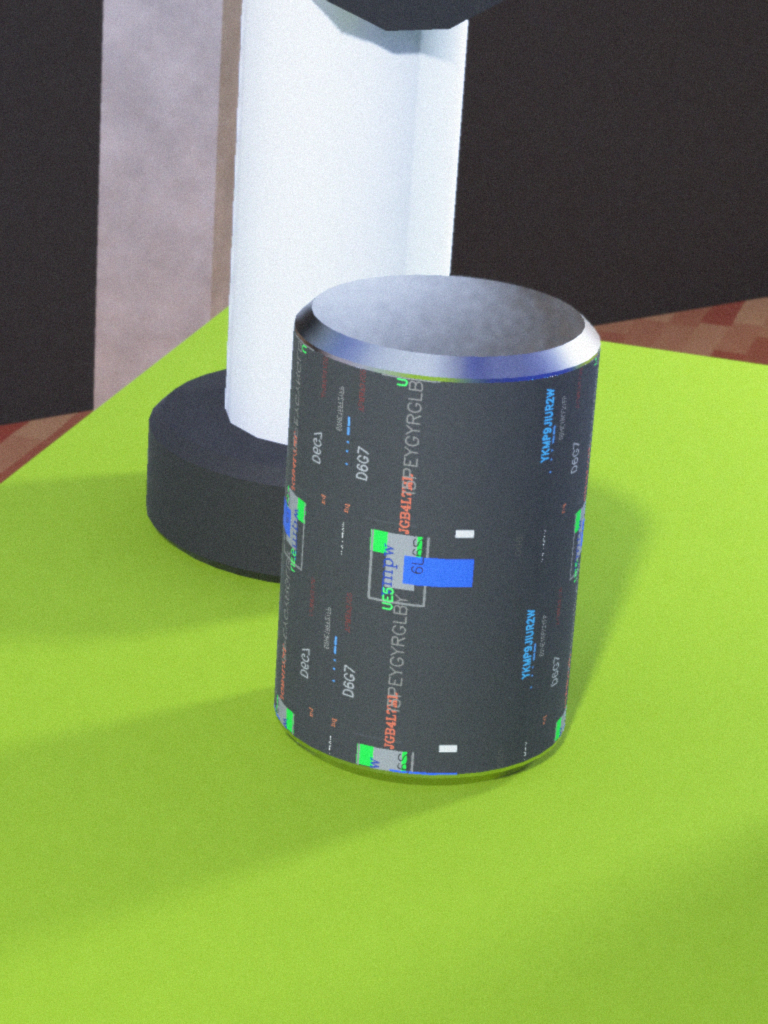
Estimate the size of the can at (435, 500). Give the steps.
Real size: about 12.7 cm
Opposite edges: (415, 784), (451, 276)
Size in the image = sqrt((451 - 415)^2 + (784 - 276)^2) = 509 px
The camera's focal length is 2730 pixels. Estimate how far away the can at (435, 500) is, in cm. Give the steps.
Distance = focal length * real size / size in the image = 2730 * 12.7 / 509 = 68.1 cm
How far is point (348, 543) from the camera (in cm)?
64.5
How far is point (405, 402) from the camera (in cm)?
62.7
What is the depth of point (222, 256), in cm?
303.8
